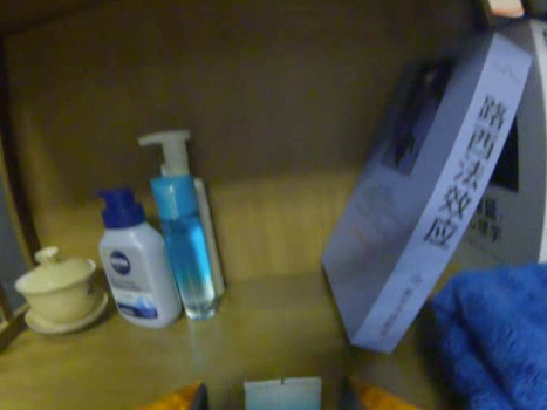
[request] What distance is the point at (435, 218) from the camera at?
A: 21.0 cm
B: 10.9 cm
C: 78.3 cm
D: 40.6 cm
[reply] A
[request] Tell me: the point at (464, 141) or the point at (157, 213), which is nearer the camera?
A: the point at (157, 213)
B: the point at (464, 141)
[reply] B
[request] Please give distance of the point at (464, 141) from the point at (419, 296).
A: 6.9 cm
B: 18.2 cm
C: 11.2 cm
[reply] C
[request] Answer this for the image: the point at (476, 148) closer to the camera than the point at (61, 240)?
A: Yes
B: No
[reply] A
[request] How far back from the lens is the point at (419, 296)?
A: 10.3 cm
B: 22.2 cm
C: 102.6 cm
D: 47.7 cm
[reply] B
[request] the depth at the point at (77, 234)?
A: 39.2 cm
B: 18.0 cm
C: 8.3 cm
[reply] A
